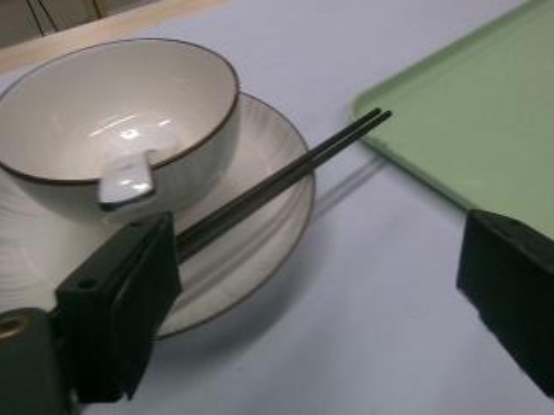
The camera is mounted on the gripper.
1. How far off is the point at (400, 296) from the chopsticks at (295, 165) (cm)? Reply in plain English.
It comes to 8.6 centimeters.
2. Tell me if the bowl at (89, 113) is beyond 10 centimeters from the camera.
yep
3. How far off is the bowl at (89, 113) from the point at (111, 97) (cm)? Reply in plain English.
My estimate is 1.5 centimeters.
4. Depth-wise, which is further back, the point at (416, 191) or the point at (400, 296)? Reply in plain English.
The point at (416, 191) sits farther back.
